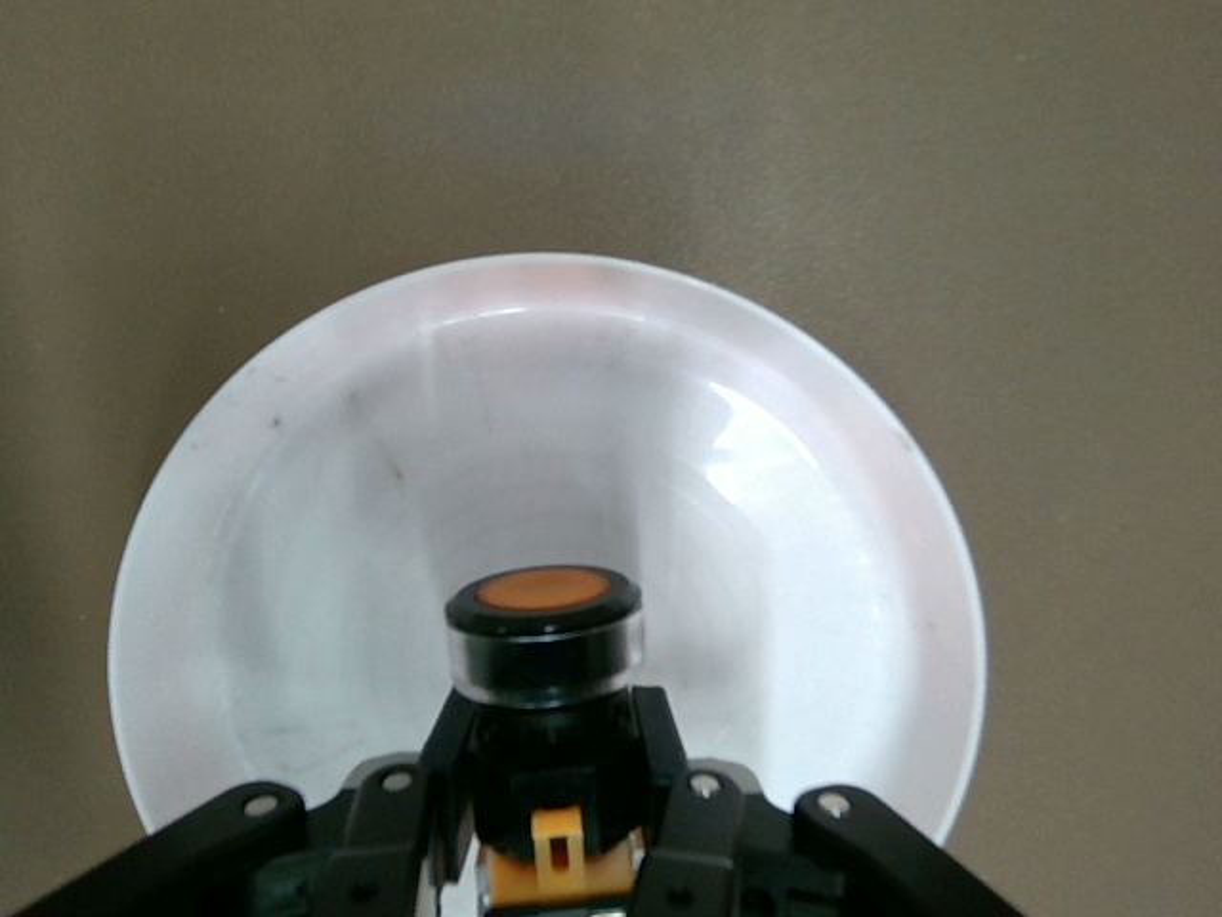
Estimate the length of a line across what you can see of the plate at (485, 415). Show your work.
Real span ≈ 17.3 cm
Opposite edges: (130, 538), (966, 550)
Apparent span = √((966 − 130)² + (550 − 538)²) = 836 px
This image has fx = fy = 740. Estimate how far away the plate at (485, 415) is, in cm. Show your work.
Depth = focal length × real span ÷ apparent span = 740 × 17.3 ÷ 836 = 15.3 cm
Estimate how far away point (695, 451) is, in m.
0.16
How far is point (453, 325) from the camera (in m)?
0.15
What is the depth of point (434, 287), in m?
0.15
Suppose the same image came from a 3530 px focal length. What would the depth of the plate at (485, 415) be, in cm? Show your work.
Depth = focal length × real span ÷ apparent span = 3530 × 17.3 ÷ 836 = 73.0 cm
